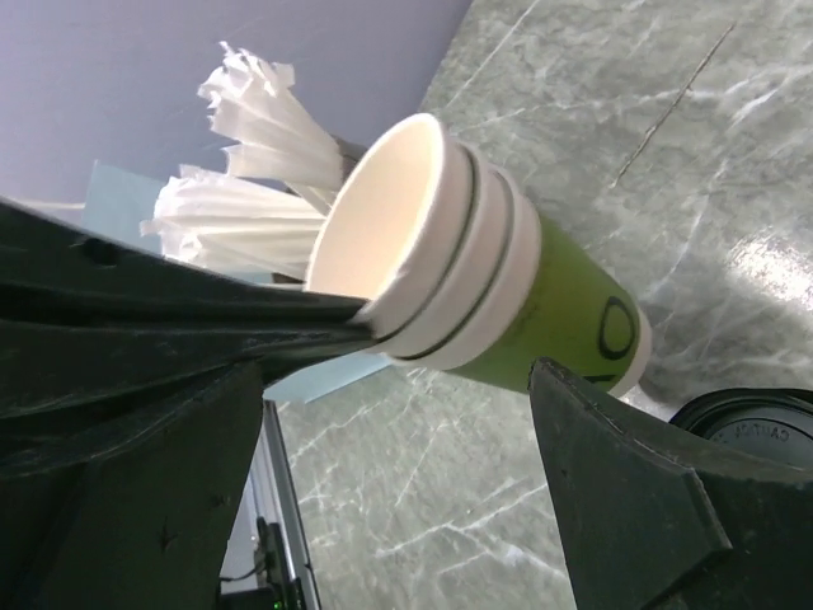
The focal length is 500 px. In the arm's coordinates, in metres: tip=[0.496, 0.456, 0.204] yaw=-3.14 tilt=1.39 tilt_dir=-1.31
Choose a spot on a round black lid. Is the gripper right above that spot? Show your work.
Round black lid: pixel (766, 425)
Spot straight below the gripper: (700, 419)
Error right in the image ≈ 0.041 m
Error up in the image ≈ -0.010 m
Image right, in the arm's axes = (cos(yaw), sin(yaw)) = (cos(-3.14), sin(-3.14)) = (-1.000, -0.002)
Image up, in the arm's axes = (-sin(yaw), cos(yaw)) = (0.002, -1.000)
Move = error right × image right + error up × image up = 0.041 × (-1.000, -0.002) + (-0.010) × (0.002, -1.000) = (-0.041, 0.010) m
Goal = tip + move = (0.496, 0.456) + (-0.041, 0.010) = (0.455, 0.466) m
Length of the move = √((-0.041)² + 0.010²) = 0.042 m
Lined up (within 0.02 m)? 0.042 ≥ 0.02, so no
